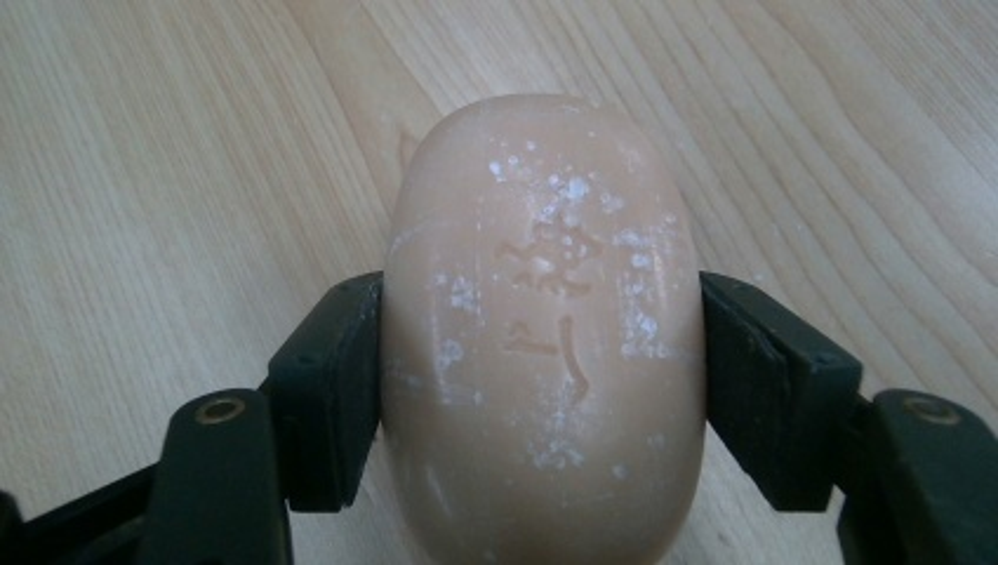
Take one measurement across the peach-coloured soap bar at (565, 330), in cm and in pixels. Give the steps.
True size ≈ 4.8 cm
Edge pixels: (384, 330), (702, 330)
Size in the image = 702 - 384 = 318 px
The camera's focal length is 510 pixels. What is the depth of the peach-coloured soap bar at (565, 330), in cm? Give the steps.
Depth = focal length × true size / size in the image = 510 × 4.8 / 318 = 7.7 cm
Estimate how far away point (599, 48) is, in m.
0.147
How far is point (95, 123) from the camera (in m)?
0.146
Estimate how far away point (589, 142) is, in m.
0.079
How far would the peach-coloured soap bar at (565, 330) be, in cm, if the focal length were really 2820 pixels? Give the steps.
Depth = focal length × true size / size in the image = 2820 × 4.8 / 318 = 42.6 cm
